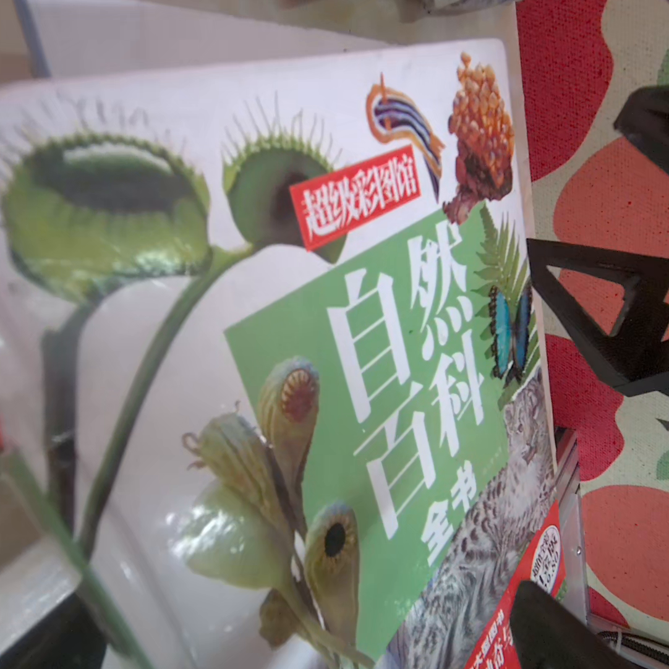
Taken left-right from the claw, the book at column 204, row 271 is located 2.0 cm left.
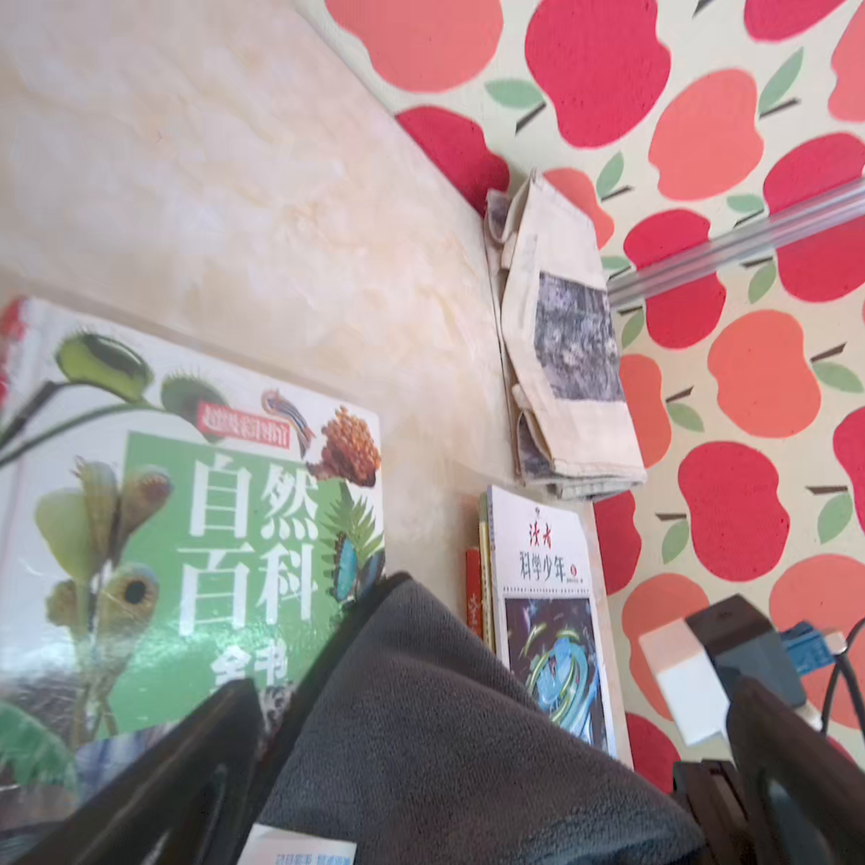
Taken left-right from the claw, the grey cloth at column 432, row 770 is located 2.7 cm left.
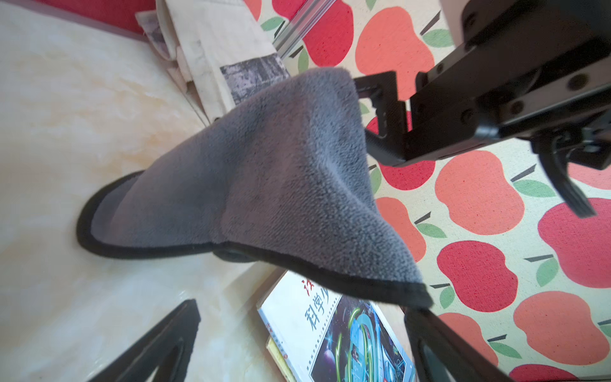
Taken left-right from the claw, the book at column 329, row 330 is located 3.4 cm right.
